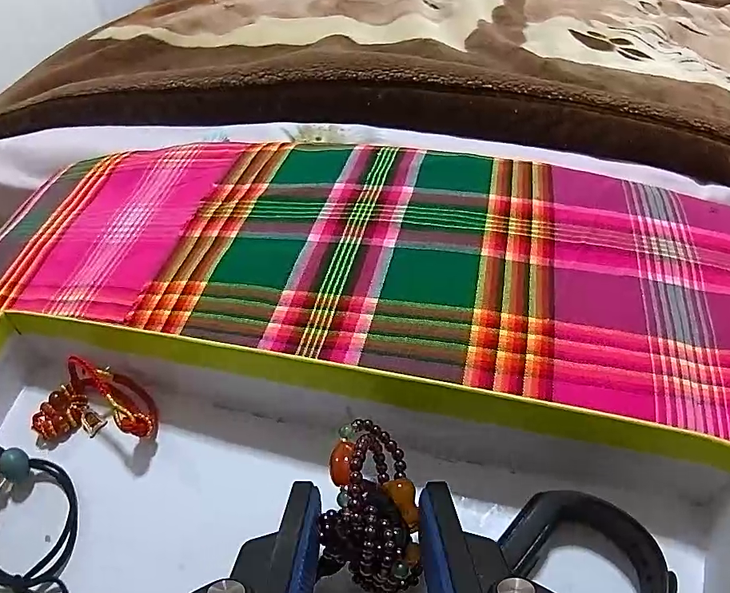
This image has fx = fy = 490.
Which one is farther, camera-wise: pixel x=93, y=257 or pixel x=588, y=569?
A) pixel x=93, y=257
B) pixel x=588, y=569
A) pixel x=93, y=257
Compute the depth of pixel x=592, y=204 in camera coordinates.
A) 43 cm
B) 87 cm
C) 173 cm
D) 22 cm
D) 22 cm
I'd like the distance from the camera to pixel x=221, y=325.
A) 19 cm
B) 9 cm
A) 19 cm
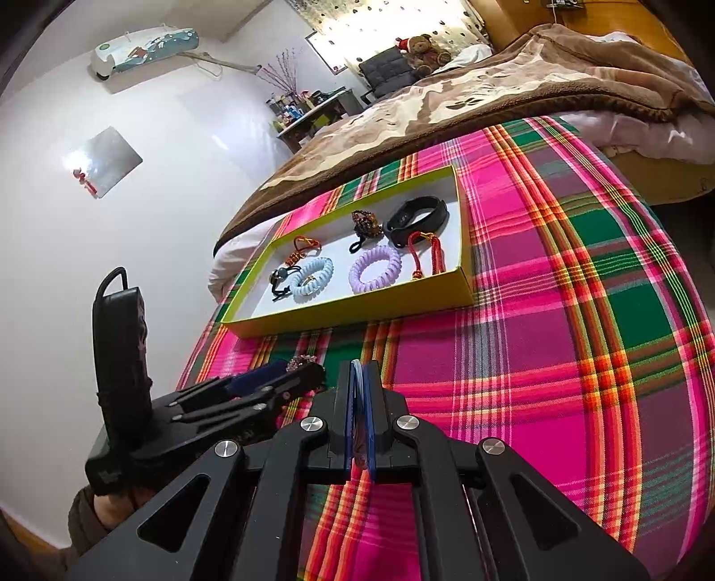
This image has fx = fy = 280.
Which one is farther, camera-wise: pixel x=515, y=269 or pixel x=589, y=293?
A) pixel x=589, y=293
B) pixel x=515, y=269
B) pixel x=515, y=269
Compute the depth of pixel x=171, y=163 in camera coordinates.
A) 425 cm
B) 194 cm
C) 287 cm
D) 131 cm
D) 131 cm
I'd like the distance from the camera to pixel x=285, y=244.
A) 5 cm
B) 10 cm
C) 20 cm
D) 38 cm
D) 38 cm
